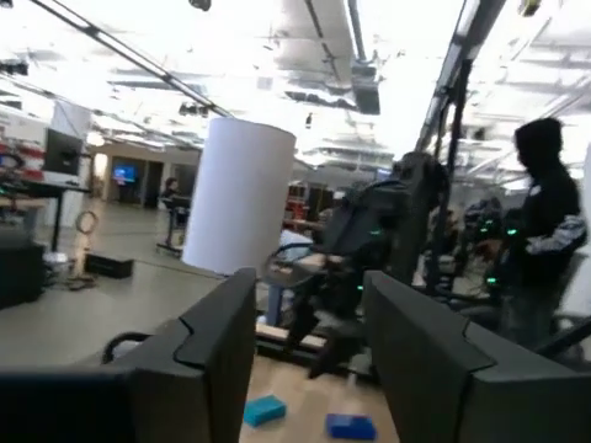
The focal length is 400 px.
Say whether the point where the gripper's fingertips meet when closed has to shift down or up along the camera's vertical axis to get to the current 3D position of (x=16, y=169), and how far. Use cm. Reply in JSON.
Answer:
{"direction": "up", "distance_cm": 48.7}

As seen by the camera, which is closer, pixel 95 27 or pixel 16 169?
pixel 16 169

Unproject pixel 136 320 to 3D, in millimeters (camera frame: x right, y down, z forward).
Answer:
(-1322, 821, 3227)

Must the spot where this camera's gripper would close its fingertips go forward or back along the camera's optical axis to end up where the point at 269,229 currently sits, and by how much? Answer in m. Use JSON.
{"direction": "forward", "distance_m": 0.547}

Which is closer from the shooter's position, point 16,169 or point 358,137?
point 16,169

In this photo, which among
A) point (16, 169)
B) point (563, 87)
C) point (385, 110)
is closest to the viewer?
point (16, 169)

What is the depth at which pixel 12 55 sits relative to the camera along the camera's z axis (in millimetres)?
4536

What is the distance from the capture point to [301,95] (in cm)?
497.4

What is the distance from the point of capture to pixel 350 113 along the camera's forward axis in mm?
5178

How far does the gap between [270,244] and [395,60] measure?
160.94 inches

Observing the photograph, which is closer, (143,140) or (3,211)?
(3,211)

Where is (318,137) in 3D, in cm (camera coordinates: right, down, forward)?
(28.6, -109.1, 520.7)

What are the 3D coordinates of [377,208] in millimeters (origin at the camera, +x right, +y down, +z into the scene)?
(106, -17, 527)

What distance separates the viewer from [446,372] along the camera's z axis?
67 mm

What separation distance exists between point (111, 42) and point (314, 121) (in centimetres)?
257.1

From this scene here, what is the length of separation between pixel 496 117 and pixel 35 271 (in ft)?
16.098

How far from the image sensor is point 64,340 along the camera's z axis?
8.867 feet

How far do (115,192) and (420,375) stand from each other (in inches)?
233.45

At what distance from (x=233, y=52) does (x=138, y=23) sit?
1043mm

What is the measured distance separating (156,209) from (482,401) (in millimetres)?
5839

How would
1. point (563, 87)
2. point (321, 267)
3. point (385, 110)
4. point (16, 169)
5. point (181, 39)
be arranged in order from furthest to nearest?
point (385, 110) → point (181, 39) → point (563, 87) → point (16, 169) → point (321, 267)

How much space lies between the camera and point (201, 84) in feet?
16.835

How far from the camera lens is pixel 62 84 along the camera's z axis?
16.038ft

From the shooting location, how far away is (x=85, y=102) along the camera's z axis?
16.628 ft

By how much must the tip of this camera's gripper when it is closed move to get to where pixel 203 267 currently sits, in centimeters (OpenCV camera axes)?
(-15.2, 5.4, 52.1)

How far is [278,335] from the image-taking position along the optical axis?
80.6 centimetres

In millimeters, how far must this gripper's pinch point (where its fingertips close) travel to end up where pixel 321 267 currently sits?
390
